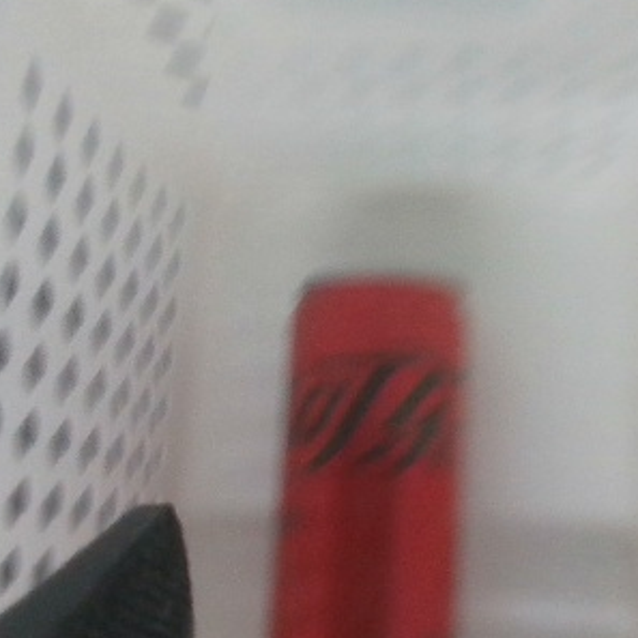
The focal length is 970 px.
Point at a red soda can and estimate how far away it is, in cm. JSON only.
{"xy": [368, 505], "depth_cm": 25.7}
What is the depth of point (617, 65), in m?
0.27
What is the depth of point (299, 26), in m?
0.26
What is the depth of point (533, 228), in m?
0.32
